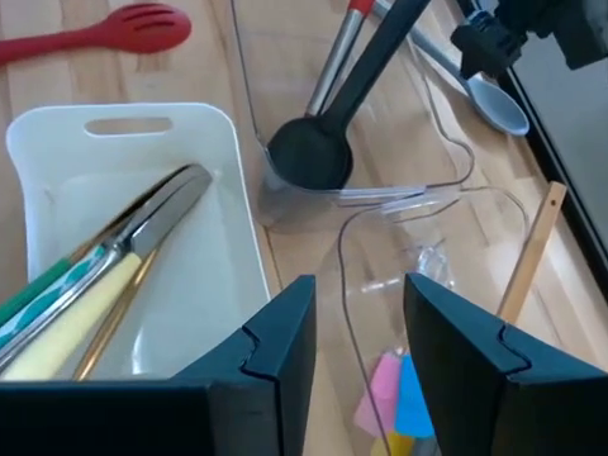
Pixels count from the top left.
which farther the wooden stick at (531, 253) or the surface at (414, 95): the surface at (414, 95)
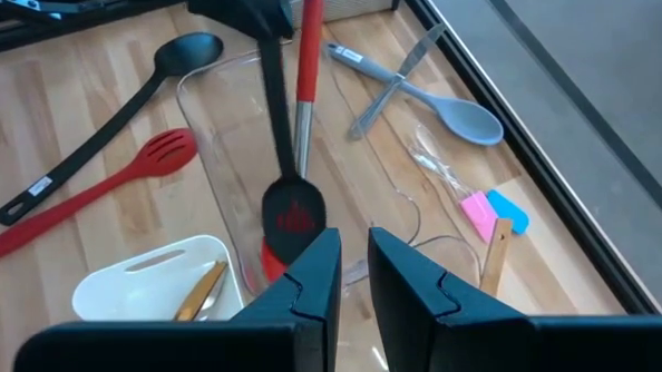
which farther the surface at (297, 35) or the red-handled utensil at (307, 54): the surface at (297, 35)
